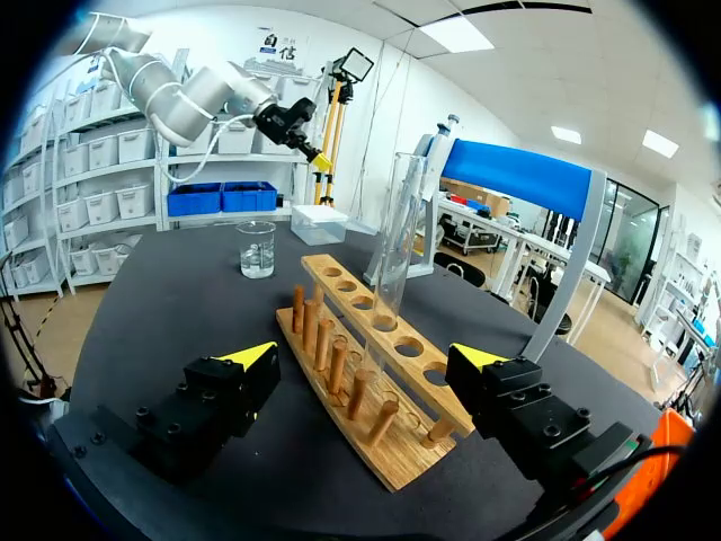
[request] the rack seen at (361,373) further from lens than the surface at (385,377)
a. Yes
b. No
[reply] b. No
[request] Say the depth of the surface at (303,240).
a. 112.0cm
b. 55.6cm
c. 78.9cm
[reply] b. 55.6cm
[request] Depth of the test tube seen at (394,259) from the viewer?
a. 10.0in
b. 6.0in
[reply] b. 6.0in
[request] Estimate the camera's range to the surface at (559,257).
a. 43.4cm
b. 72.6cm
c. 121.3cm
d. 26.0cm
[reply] c. 121.3cm
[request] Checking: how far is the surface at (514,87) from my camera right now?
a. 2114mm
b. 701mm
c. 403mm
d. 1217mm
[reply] a. 2114mm
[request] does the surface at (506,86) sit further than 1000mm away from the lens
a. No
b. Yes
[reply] b. Yes
